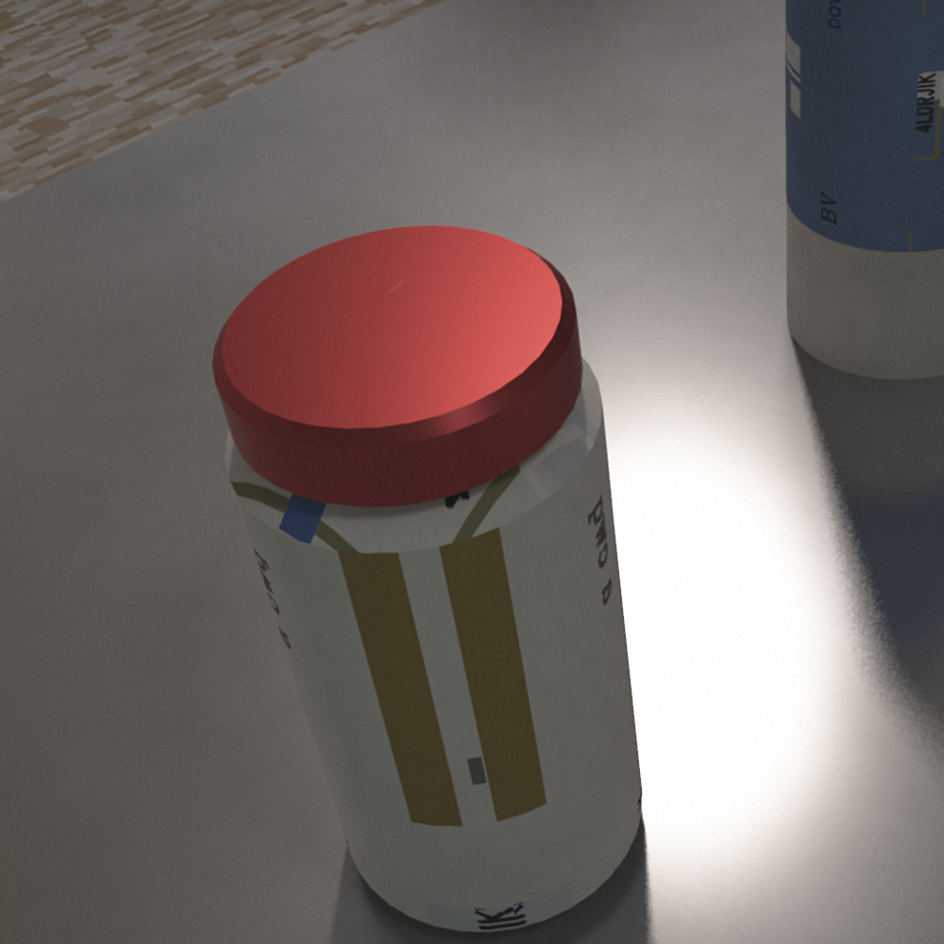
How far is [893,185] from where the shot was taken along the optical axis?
36.2 centimetres

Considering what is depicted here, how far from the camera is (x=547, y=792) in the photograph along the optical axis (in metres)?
0.26

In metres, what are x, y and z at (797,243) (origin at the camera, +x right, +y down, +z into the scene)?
(0.085, -0.060, 0.397)

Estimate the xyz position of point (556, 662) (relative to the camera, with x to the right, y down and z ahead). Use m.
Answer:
(0.014, 0.031, 0.245)

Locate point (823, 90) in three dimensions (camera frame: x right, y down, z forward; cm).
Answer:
(8.3, -9.1, 35.8)

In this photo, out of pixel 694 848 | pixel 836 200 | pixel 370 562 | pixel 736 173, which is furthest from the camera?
pixel 736 173

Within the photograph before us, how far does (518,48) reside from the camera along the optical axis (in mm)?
580

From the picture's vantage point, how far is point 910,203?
0.36 metres

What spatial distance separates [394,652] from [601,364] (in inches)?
7.96

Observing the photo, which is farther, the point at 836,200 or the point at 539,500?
the point at 836,200

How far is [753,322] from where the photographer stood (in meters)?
0.43

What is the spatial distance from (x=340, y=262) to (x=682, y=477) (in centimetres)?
16.1

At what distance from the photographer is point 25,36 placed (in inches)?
92.21

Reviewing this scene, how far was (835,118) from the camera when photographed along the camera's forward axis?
359 millimetres

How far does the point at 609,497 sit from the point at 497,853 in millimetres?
70

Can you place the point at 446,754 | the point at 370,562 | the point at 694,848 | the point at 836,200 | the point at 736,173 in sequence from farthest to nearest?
the point at 736,173
the point at 836,200
the point at 694,848
the point at 446,754
the point at 370,562

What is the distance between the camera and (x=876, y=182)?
0.36 meters

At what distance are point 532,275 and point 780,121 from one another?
306 millimetres

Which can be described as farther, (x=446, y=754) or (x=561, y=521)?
(x=446, y=754)

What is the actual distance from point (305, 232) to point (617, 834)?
0.890 ft

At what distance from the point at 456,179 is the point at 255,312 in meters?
0.29

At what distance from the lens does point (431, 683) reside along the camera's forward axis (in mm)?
239

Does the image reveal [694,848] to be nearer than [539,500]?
No
